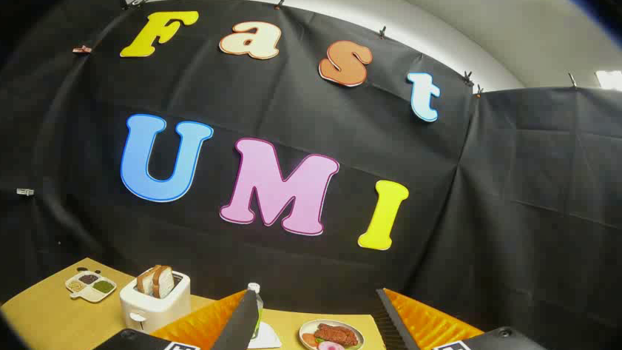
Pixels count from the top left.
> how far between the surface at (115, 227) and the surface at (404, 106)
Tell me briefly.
121.8 centimeters
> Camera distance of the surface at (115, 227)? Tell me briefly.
65.5 centimeters from the camera.
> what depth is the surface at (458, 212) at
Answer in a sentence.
I'd estimate 88.0 centimeters.
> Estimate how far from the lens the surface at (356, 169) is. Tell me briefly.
Looks like 82.3 centimeters.
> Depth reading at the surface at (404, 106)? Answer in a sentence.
I'd say 87.0 centimeters.
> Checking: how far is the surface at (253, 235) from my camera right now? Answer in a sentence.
I'd estimate 75.1 centimeters.
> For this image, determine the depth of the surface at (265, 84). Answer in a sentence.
Its depth is about 77.1 centimeters.
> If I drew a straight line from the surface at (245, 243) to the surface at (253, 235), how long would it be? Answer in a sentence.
It comes to 3.9 centimeters.
